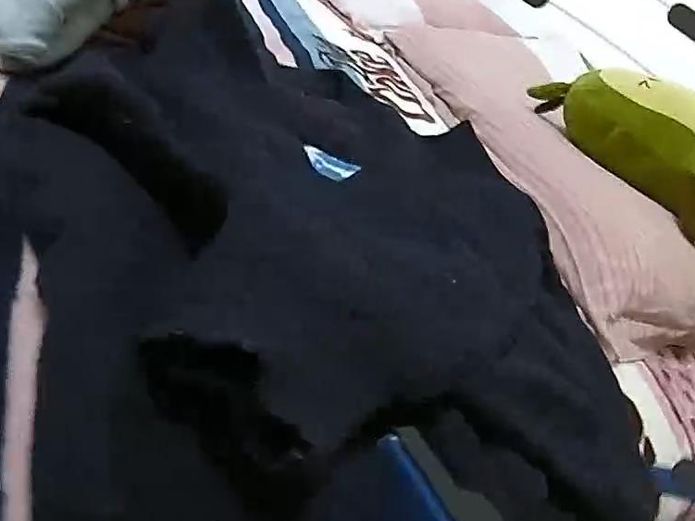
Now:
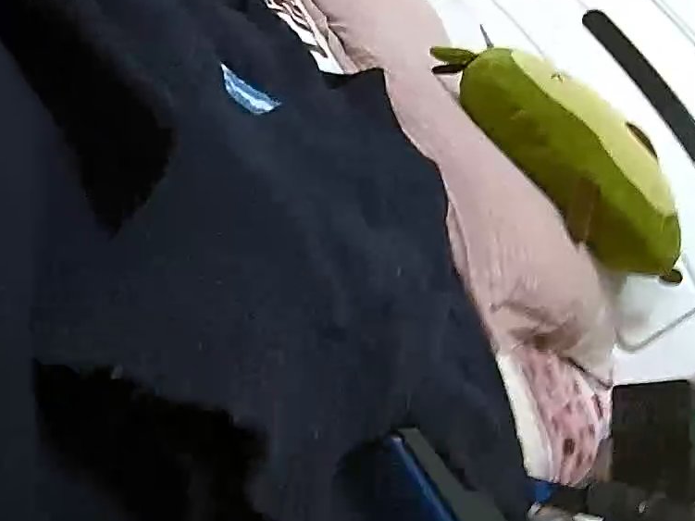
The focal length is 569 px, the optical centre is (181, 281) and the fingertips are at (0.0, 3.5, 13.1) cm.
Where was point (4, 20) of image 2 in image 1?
[112, 146]
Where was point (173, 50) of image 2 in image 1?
[231, 146]
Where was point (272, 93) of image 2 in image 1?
[358, 162]
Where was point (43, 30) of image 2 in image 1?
[133, 144]
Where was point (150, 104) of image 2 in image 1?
[214, 189]
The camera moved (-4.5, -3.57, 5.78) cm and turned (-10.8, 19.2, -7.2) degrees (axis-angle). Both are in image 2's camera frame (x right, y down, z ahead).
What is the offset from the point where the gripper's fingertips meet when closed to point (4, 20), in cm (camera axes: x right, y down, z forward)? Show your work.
Match in image 1: (112, 146)
Lens distortion: too large to triangulate
Estimated depth ≈ 16.4 cm
Right of the camera ≈ -5.7 cm
Down from the camera ≈ -8.4 cm
Offset = (right, down, depth) - fingertips = (-5.7, -8.4, 16.4) - (0.0, 3.5, 13.1) = (-5.7, -11.9, 3.3) cm
Between the fingers? no
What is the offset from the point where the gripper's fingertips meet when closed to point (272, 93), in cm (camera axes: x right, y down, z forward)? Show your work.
Match in image 1: (358, 162)
Lens distortion: too large to triangulate
Estimated depth ≈ 32.8 cm
Right of the camera ≈ 5.5 cm
Down from the camera ≈ -11.3 cm
Offset = (right, down, depth) - fingertips = (5.5, -11.3, 32.8) - (0.0, 3.5, 13.1) = (5.5, -14.8, 19.7) cm
Between the fingers? no
